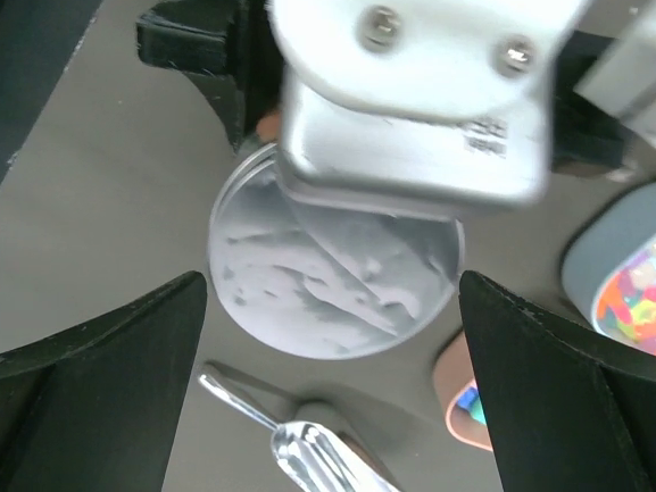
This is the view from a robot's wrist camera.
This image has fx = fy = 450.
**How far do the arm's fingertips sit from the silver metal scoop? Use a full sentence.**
Measured at the fingertips, my distance to the silver metal scoop is 219 mm.

